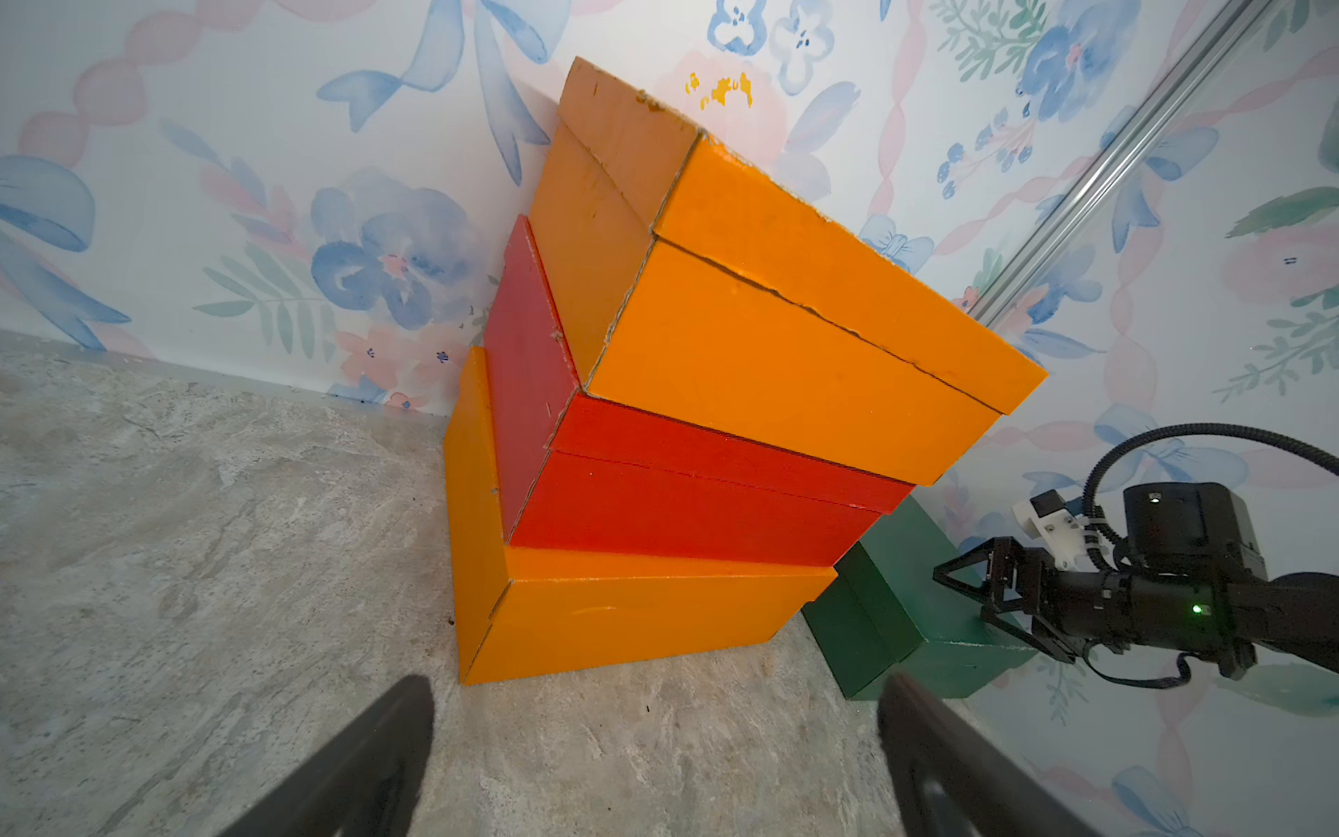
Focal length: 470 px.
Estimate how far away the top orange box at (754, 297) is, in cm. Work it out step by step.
Physical size ≈ 11.6 cm
Opposite edges: (672, 416), (816, 210)
Size in the image = sqrt((816 - 672)^2 + (416 - 210)^2) = 251 px
Distance = focal length * physical size / size in the image = 470 * 11.6 / 251 = 21.7 cm
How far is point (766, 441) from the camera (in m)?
0.296
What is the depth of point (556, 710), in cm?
35.1
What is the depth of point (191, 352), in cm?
42.4
